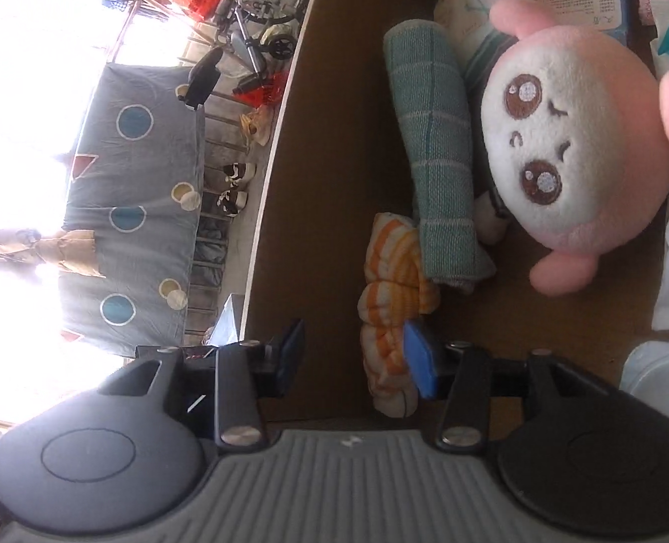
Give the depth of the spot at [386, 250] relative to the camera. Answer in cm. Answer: 22.4 centimeters or so.
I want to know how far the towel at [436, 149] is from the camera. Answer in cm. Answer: It's roughly 19.6 centimeters from the lens.
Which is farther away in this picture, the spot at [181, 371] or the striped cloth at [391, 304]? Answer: I'd go with the striped cloth at [391, 304].
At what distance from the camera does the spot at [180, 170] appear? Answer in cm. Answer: 206.1 centimeters from the camera.
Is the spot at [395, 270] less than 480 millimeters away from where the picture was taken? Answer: yes
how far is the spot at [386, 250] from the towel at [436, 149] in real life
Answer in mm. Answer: My estimate is 67 millimeters.
